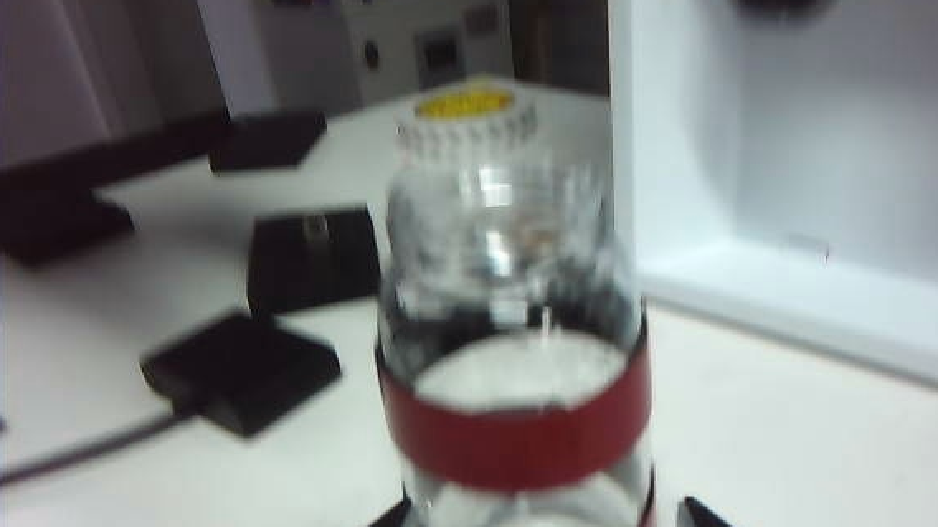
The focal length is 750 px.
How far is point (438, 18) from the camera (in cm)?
171.7
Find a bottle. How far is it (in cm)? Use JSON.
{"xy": [516, 372], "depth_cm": 14.9}
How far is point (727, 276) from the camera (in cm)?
32.8
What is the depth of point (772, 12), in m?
0.255
